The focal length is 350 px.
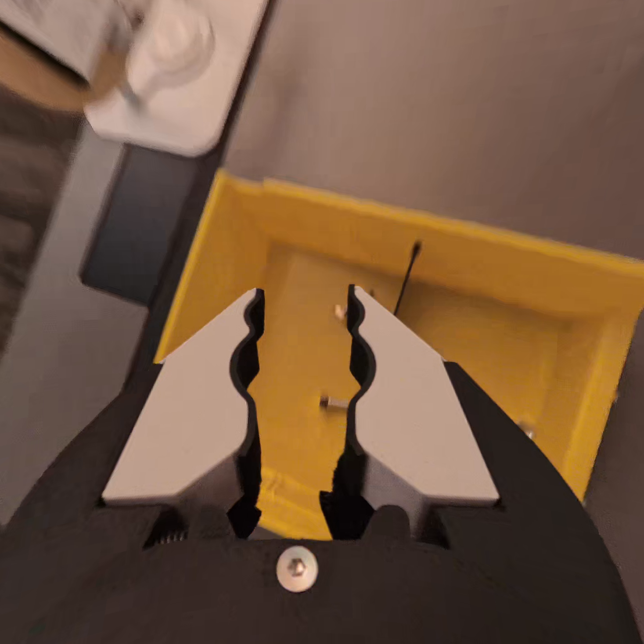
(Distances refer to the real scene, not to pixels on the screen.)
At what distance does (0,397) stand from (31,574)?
0.451 m

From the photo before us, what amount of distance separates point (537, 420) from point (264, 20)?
18.11 inches

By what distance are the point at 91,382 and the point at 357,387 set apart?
275mm

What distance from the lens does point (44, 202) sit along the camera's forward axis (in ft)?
4.119

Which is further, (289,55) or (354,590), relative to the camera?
(289,55)

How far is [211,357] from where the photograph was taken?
0.310 ft

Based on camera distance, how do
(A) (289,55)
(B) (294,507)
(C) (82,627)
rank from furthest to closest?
(A) (289,55), (B) (294,507), (C) (82,627)

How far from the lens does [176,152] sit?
366 mm

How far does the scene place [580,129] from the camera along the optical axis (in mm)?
306

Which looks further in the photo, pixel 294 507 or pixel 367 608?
pixel 294 507

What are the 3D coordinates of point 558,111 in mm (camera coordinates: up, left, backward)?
(179, -199, -310)

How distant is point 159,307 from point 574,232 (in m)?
0.381

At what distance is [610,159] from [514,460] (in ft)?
1.124

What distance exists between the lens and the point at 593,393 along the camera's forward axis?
242 millimetres

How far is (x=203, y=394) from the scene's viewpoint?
0.083m

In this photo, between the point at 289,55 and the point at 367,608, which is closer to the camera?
the point at 367,608

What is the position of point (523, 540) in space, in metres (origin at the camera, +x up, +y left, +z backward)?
(-0.035, -0.032, -0.058)

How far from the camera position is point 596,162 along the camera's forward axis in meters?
0.302

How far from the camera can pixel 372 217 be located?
0.228m

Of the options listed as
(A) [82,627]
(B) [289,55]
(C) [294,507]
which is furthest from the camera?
(B) [289,55]

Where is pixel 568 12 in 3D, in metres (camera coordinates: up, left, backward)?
(0.268, -0.212, -0.317)

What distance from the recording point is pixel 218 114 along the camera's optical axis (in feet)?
1.177

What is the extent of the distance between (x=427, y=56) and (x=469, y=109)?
0.218 ft
